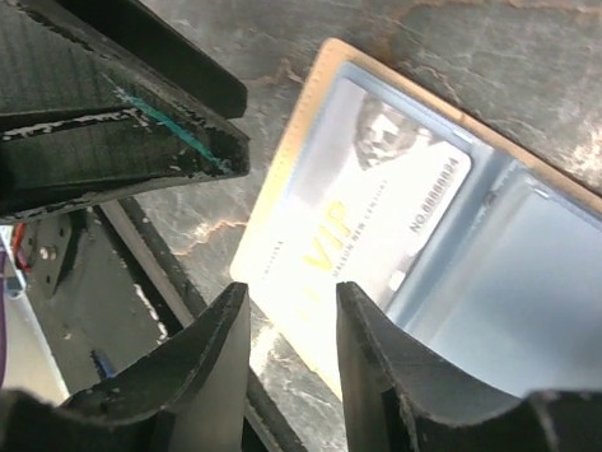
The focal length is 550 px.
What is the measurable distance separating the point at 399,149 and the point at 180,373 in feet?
0.354

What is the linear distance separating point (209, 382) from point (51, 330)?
333mm

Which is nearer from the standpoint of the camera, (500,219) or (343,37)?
(500,219)

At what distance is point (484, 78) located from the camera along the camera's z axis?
0.513ft

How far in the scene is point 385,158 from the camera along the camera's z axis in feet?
0.566

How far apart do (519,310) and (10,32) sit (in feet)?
0.485

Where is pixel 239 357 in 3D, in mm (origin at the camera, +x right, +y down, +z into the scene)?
(-13, 28, 116)

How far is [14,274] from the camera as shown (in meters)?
0.419

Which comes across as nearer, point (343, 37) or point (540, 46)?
point (540, 46)

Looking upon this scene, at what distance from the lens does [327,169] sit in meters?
0.189

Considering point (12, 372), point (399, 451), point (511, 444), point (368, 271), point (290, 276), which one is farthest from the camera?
point (12, 372)

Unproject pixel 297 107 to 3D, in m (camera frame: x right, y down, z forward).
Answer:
(-0.001, -0.044, 0.204)

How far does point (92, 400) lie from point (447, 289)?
0.367 feet

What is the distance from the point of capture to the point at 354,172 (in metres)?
0.181

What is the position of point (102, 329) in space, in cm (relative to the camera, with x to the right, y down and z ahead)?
(-11.7, 6.1, 32.3)

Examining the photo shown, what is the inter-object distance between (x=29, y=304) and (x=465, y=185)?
361 mm

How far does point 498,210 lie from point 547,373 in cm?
4.3

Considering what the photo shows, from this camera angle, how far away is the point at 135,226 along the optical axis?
1.020ft

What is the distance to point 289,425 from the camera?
0.221 meters

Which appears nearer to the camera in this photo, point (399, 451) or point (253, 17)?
point (399, 451)

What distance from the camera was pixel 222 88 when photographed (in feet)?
0.673

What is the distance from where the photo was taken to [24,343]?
1.362 ft

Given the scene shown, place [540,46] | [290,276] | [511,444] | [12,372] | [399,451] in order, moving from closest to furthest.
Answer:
[511,444]
[399,451]
[540,46]
[290,276]
[12,372]
